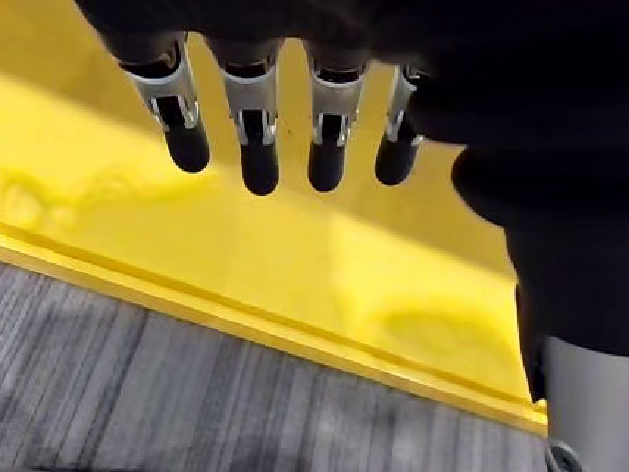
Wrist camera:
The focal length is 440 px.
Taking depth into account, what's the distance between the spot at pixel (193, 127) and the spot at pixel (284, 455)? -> 0.470 m
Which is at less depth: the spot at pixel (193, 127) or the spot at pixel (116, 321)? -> the spot at pixel (193, 127)
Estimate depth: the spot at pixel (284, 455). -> 0.518 m
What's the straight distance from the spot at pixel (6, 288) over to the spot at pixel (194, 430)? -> 0.256 m
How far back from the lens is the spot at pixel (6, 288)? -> 0.498 m
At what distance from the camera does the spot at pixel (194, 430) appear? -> 0.501 m
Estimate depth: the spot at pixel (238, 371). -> 0.537 m
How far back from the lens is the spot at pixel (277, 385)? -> 0.543 m
